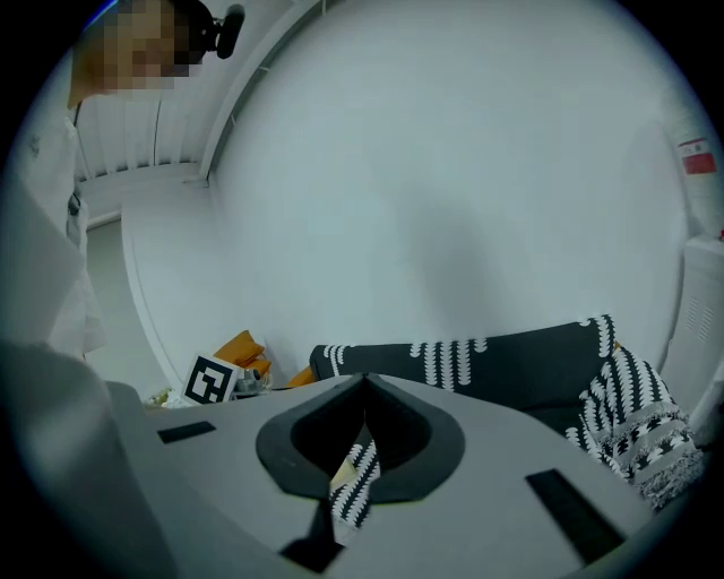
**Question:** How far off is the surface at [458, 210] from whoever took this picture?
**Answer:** Close to 0.498 meters.

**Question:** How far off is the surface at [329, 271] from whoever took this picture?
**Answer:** Close to 0.867 meters.

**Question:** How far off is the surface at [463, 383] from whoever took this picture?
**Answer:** Close to 0.561 meters.

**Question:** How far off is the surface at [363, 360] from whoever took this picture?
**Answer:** Close to 0.865 meters.

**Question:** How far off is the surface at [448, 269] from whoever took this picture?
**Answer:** Close to 0.574 meters.

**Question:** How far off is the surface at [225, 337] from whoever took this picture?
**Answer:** Close to 1.259 meters.

